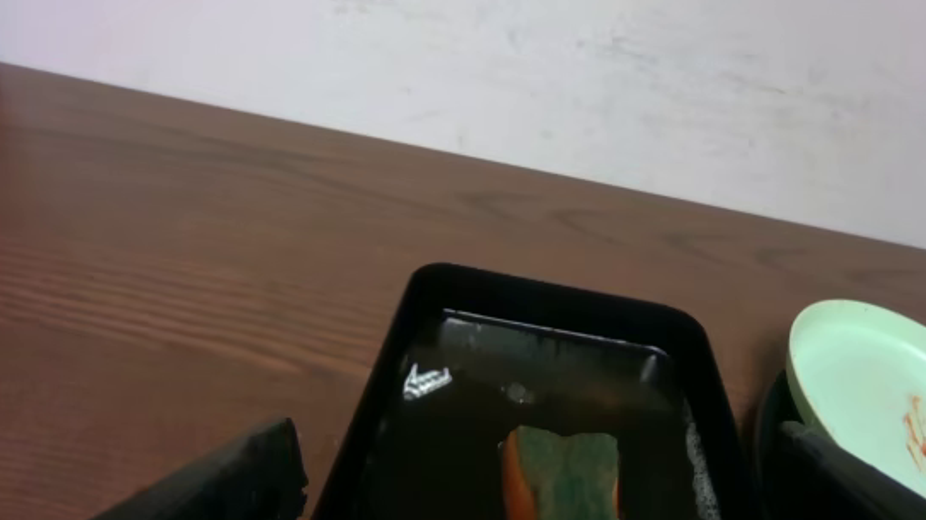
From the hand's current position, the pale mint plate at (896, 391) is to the right.
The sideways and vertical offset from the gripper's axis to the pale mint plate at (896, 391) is 0.245 m to the right and 0.175 m down.
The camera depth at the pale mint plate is 0.372 m.
